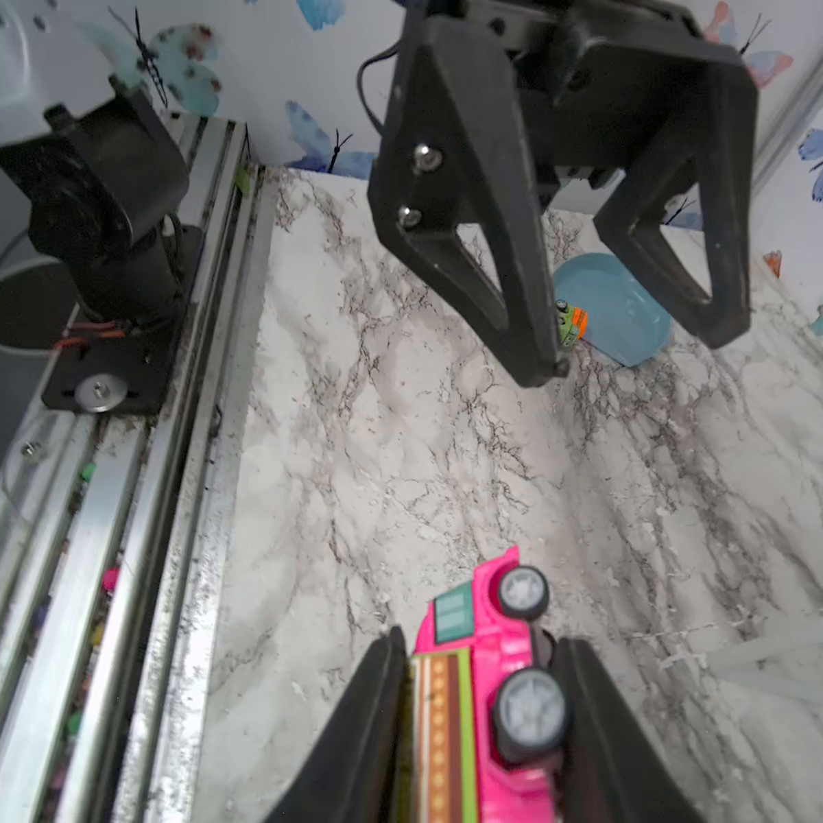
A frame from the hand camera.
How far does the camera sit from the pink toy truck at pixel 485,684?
Roughly 82 mm.

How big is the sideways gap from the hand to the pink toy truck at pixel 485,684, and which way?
Close to 2 mm to the right.

